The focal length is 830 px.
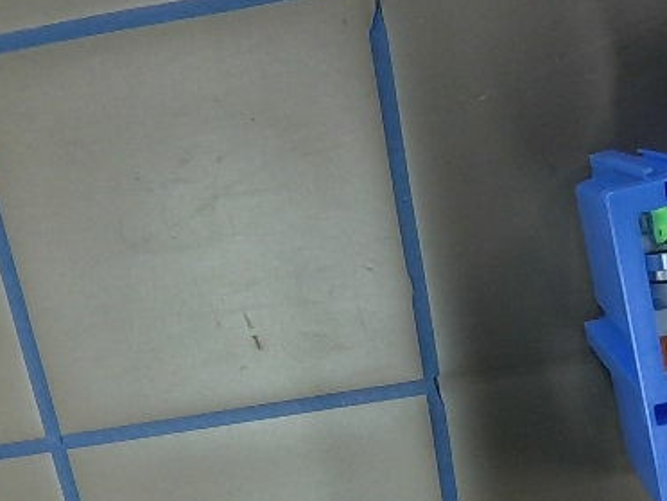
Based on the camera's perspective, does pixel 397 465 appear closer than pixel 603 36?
No

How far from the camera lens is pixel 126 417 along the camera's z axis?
1.704 feet

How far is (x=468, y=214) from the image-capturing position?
1.563 feet

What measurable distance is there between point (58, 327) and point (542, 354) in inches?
11.51

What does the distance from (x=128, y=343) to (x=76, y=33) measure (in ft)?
0.59

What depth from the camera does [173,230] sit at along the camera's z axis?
1.623ft

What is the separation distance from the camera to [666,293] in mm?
416

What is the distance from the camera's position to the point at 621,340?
0.42 m

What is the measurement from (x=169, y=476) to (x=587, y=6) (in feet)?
1.22

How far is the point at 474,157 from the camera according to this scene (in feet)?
1.54

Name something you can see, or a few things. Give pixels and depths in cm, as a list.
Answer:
- button box [653, 406]: 34.9 cm

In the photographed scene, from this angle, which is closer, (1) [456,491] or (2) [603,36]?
(2) [603,36]

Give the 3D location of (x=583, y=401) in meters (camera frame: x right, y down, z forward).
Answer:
(0.152, 0.091, 0.490)

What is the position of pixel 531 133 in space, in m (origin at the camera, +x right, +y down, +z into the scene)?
(0.112, -0.066, 0.465)

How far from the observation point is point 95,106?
0.49m

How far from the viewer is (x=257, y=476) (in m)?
0.52

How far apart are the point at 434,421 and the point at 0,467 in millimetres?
276

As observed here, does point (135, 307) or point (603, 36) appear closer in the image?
point (603, 36)
